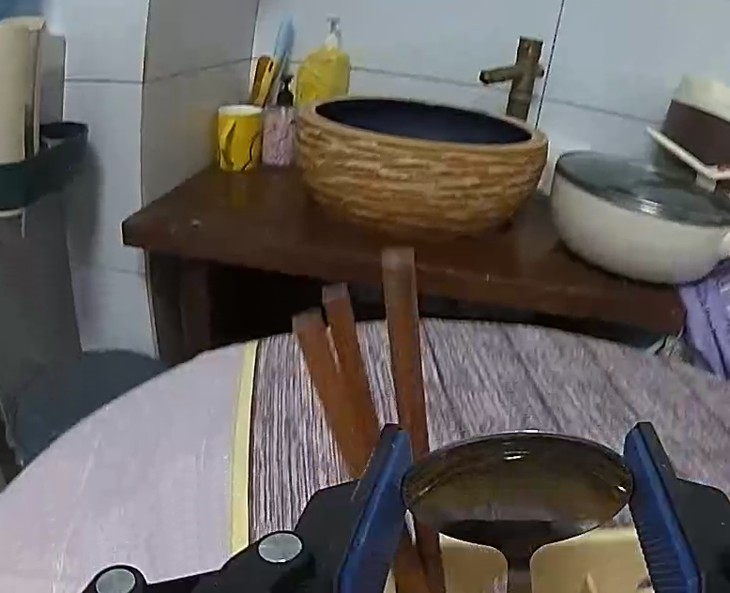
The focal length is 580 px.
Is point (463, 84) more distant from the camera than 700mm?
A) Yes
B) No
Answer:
A) Yes
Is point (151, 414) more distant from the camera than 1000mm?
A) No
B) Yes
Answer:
A) No
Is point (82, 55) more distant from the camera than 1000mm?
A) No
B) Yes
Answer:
A) No
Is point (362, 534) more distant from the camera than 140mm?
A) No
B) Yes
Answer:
A) No
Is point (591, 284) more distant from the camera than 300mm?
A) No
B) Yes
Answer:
B) Yes
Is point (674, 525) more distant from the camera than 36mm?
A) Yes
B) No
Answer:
A) Yes
